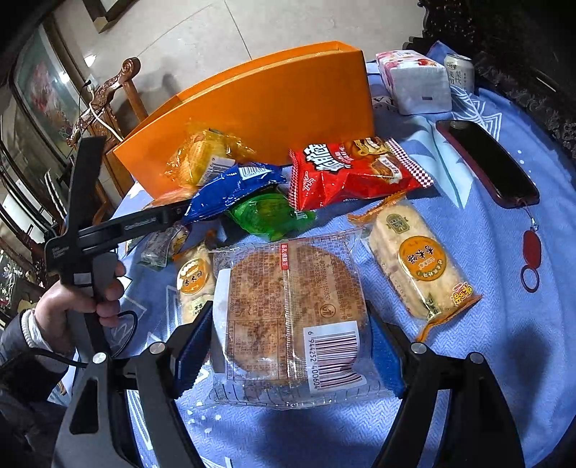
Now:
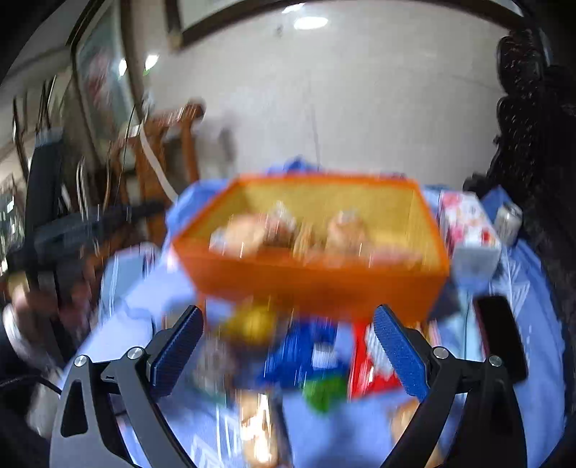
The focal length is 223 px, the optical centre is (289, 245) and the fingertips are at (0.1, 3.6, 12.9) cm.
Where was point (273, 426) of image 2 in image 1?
[210, 269]
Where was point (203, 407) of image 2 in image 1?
[152, 275]
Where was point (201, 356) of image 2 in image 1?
[149, 236]
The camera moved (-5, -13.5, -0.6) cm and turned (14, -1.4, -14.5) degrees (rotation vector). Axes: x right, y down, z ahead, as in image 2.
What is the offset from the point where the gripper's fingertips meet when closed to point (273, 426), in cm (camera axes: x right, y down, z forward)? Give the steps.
Match in image 1: (210, 269)
Lens distortion: too large to triangulate
Depth: about 16.7 cm
Right of the camera: about -1.5 cm
Down from the camera: about 18.1 cm
Offset = (right, down, depth) - fingertips = (-1.5, 18.1, 16.7) - (0.1, 3.6, 12.9) = (-1.6, 14.5, 3.8) cm
Between the fingers? no
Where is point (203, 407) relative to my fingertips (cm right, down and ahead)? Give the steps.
Match in image 1: (152, 275)
Lens distortion: too large to triangulate
Depth: about 20.2 cm
Right of the camera: about -10.3 cm
Down from the camera: about 19.7 cm
Offset = (right, down, depth) - fingertips = (-10.3, 19.7, 20.2) - (0.1, 3.6, 12.9) = (-10.4, 16.1, 7.3) cm
Between the fingers? no
